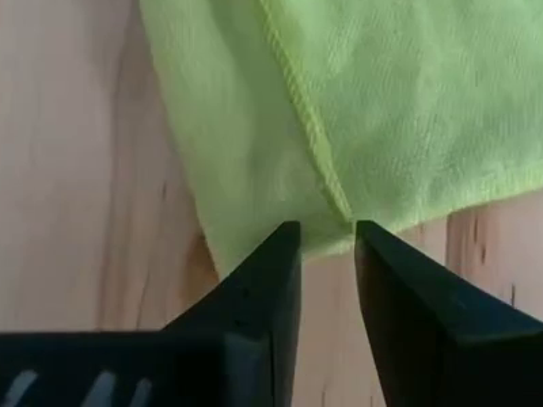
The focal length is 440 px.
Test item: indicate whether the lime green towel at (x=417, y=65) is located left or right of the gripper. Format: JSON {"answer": "right"}
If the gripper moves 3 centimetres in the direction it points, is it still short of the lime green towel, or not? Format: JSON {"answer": true}
